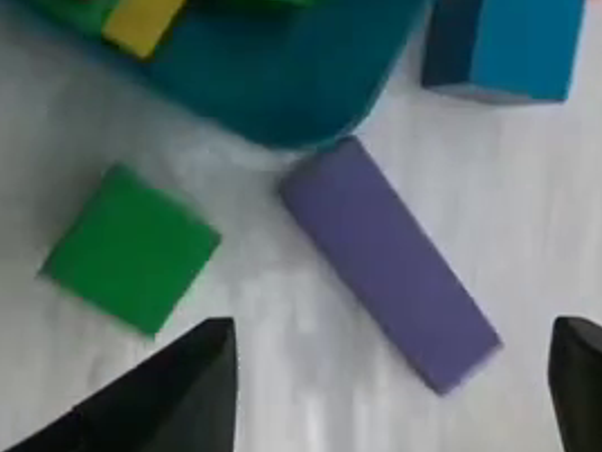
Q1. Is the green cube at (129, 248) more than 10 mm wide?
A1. Yes

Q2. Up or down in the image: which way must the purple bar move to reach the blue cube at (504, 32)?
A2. Up

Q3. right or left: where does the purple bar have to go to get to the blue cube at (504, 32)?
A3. Right

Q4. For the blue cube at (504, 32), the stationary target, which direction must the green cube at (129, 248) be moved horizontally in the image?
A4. Right

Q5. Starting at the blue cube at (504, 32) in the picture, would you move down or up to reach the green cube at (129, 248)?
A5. Down

